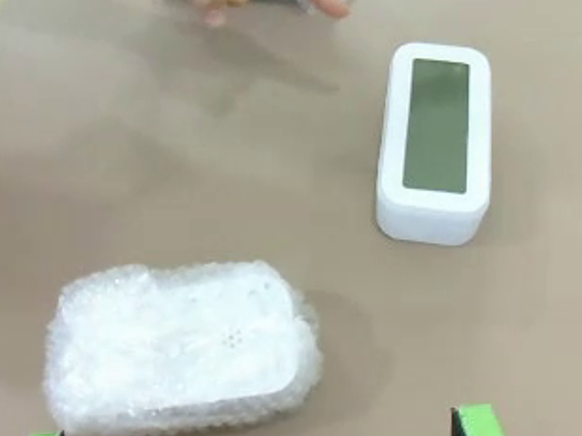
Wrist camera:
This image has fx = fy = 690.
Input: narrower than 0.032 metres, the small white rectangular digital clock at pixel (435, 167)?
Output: nope
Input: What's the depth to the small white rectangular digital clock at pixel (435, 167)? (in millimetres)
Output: 420
